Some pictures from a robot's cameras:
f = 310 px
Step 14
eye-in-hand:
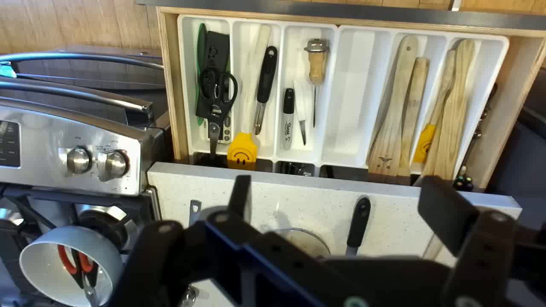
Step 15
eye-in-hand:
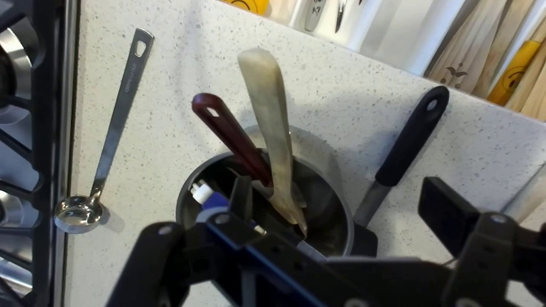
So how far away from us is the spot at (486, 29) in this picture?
The camera sees the spot at (486, 29) at a depth of 401 mm.
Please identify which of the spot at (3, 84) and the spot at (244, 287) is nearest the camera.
The spot at (3, 84) and the spot at (244, 287) differ in depth, and the closer of them is the spot at (244, 287).
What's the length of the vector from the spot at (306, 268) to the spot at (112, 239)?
The spot at (306, 268) and the spot at (112, 239) are 492 mm apart.
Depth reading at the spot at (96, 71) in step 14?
The distance from the camera to the spot at (96, 71) in step 14 is 1041 mm.
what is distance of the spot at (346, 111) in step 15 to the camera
The estimated depth of the spot at (346, 111) in step 15 from the camera is 349 mm.
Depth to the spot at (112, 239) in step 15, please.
The distance between the lens and the spot at (112, 239) in step 15 is 487 mm.
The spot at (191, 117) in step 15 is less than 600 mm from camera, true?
Yes.
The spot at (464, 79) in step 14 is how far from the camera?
The camera sees the spot at (464, 79) in step 14 at a depth of 575 mm.
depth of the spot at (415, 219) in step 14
Measured from the camera, the spot at (415, 219) in step 14 is 573 mm away.
